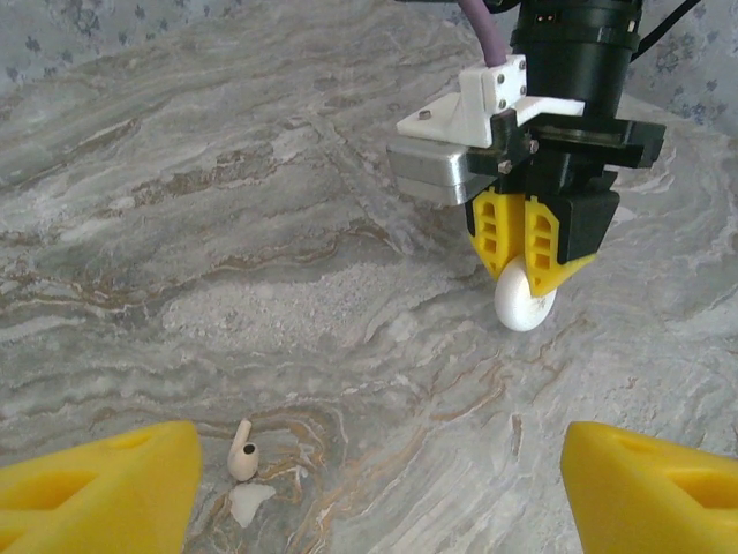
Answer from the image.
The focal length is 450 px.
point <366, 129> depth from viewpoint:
17 inches
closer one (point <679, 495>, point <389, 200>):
point <679, 495>
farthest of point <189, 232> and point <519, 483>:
point <189, 232>
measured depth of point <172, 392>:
10 inches
